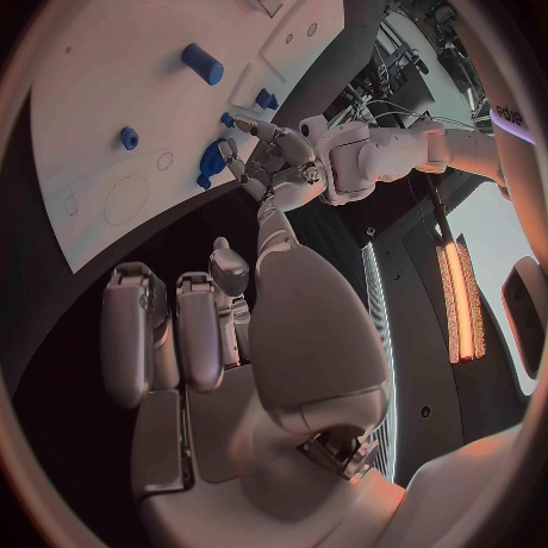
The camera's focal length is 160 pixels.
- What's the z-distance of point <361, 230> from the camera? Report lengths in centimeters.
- 250 cm
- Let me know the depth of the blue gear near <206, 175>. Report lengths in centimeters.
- 24 cm
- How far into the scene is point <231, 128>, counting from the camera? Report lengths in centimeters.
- 22 cm
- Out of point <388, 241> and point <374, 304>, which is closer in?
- point <374, 304>
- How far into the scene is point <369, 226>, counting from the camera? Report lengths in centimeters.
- 246 cm
